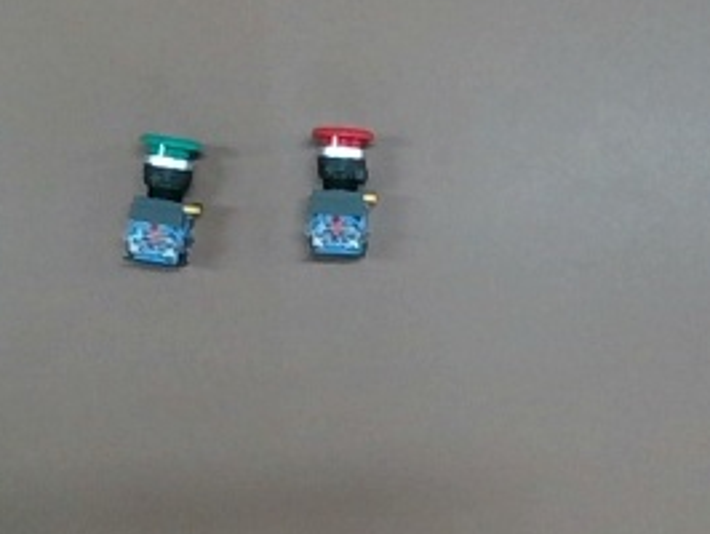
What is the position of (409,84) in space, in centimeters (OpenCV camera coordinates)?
(3.6, -11.4, 65.4)

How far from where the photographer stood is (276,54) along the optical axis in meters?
0.664

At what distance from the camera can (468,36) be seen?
2.133 feet

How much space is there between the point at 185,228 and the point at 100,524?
200 mm

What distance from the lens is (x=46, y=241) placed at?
679mm

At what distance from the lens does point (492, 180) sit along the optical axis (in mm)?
648

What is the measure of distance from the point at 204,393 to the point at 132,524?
0.319 feet

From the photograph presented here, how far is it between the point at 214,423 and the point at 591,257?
26.1 centimetres

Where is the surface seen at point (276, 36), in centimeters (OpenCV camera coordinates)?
(-4.7, -14.4, 66.4)

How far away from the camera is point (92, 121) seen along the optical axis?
2.220 feet

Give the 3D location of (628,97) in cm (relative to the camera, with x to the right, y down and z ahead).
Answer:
(17.2, -10.6, 63.8)

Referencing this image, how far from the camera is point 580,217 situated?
64.1 cm

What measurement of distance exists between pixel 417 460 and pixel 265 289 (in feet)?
0.475

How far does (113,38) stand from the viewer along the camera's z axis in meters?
0.675

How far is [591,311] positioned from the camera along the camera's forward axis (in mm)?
640

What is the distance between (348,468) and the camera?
0.656m

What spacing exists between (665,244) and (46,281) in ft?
1.290

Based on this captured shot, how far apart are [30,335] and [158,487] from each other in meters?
0.127
